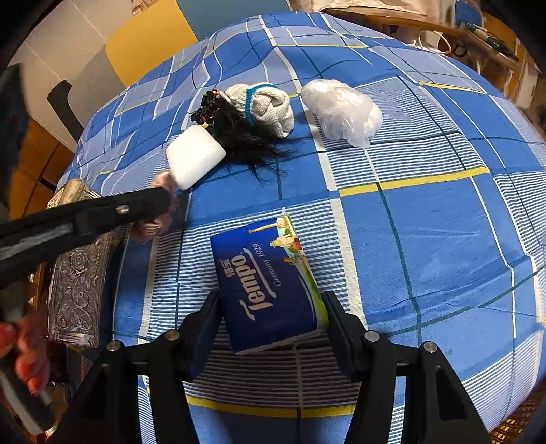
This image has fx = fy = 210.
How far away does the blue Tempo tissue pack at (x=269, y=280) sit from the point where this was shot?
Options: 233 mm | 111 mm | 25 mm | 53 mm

111 mm

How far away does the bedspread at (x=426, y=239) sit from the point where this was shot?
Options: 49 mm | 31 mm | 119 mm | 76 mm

119 mm

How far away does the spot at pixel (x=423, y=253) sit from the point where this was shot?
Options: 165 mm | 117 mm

117 mm

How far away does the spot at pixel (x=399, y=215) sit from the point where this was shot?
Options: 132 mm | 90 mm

132 mm

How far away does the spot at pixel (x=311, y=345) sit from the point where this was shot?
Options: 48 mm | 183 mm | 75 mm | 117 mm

117 mm

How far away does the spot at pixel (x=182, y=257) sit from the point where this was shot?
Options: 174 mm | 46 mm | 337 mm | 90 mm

174 mm

